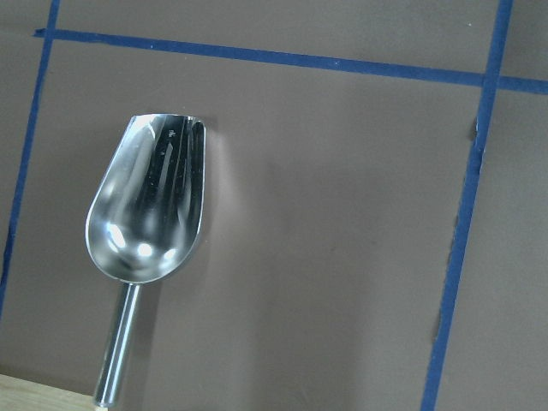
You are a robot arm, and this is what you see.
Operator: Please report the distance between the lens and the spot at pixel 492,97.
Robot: About 30.4 centimetres.
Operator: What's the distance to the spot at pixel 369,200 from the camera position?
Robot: About 32.0 centimetres.
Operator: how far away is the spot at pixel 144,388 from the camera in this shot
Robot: About 35.5 centimetres.
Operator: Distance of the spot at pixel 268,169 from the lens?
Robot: About 33.8 centimetres.
